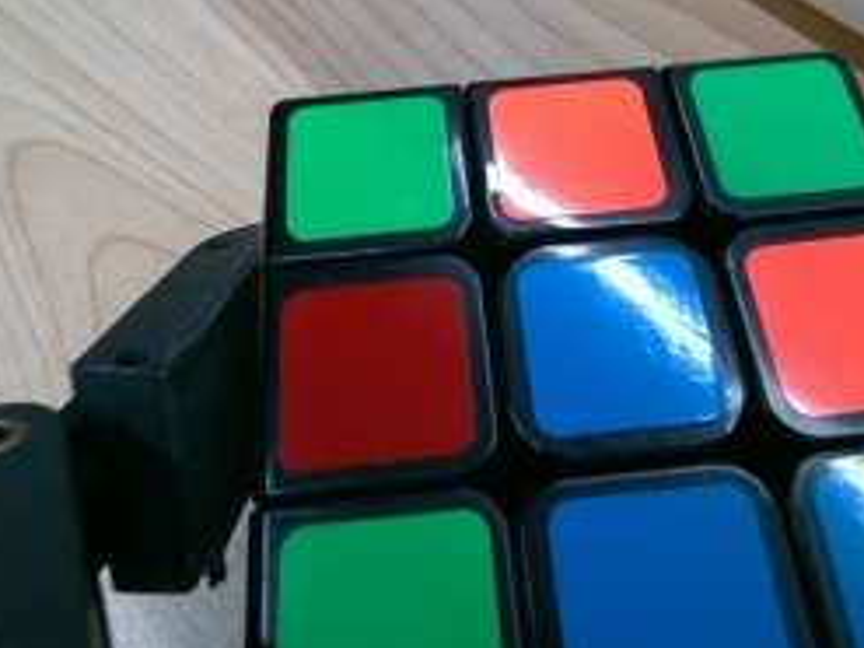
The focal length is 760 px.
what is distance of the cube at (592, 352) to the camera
56 mm

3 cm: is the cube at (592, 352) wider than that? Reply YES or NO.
NO

